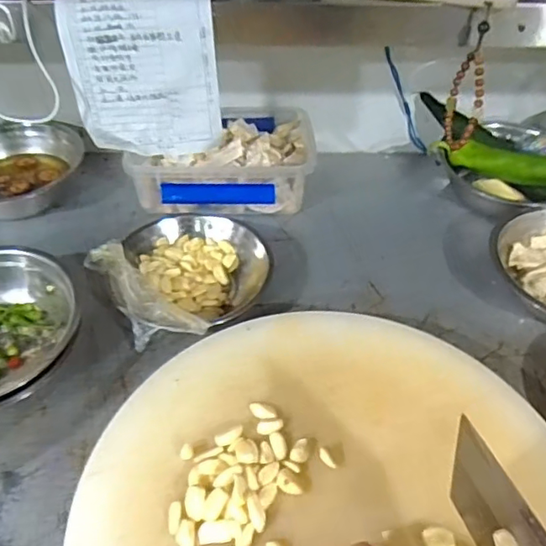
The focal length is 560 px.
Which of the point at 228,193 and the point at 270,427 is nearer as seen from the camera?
the point at 270,427

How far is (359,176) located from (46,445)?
1.827 feet

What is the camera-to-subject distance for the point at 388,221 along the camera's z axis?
2.523ft

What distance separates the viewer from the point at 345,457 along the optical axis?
1.584 feet

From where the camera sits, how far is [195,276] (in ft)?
2.246

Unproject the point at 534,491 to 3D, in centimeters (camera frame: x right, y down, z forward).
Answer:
(21.2, 17.8, 45.0)

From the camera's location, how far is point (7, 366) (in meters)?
0.592

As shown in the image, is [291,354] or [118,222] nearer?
[291,354]

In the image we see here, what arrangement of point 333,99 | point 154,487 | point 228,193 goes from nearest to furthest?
point 154,487
point 228,193
point 333,99

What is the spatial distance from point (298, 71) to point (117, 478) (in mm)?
645

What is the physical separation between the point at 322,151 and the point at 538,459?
1.886ft

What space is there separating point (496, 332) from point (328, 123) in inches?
16.83

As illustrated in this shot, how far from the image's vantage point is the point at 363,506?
45.5 cm

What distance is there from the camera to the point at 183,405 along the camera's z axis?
1.677 ft

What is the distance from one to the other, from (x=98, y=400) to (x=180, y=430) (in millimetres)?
129

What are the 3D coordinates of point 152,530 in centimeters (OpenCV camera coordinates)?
(-9.5, 20.3, 43.6)

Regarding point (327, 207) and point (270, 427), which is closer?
point (270, 427)

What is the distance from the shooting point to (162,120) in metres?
0.529

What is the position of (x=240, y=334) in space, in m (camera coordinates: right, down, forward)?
(-0.033, 0.064, 0.574)

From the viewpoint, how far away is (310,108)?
88.0cm

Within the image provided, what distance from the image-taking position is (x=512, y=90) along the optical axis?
84.9 cm

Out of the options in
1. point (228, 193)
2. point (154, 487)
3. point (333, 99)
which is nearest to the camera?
point (154, 487)

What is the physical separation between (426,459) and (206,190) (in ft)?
1.464
